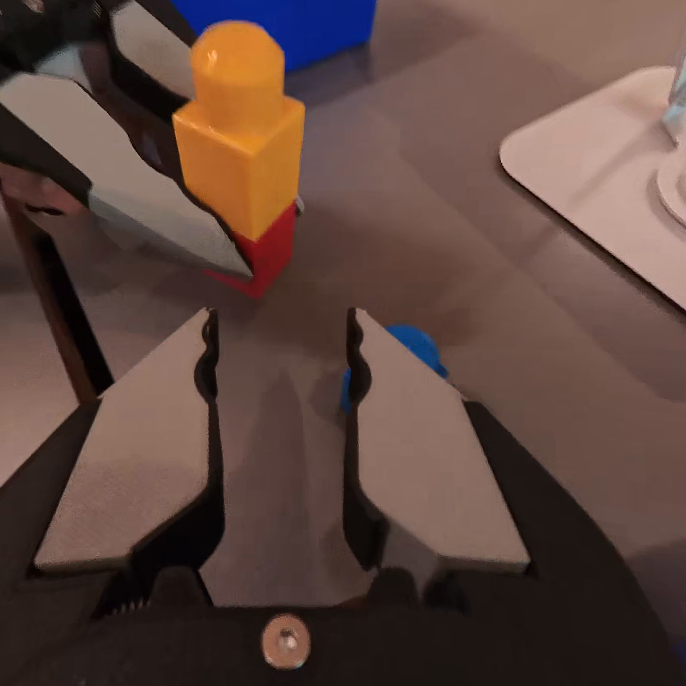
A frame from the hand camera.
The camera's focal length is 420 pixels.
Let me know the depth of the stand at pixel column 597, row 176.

Around 287 millimetres.

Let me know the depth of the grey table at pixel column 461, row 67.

Around 348 millimetres.

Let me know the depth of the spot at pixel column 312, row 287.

Around 243 millimetres.

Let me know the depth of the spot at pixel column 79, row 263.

Around 244 millimetres.

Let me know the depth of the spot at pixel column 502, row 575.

Around 64 millimetres.

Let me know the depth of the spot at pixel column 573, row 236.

Around 267 millimetres.

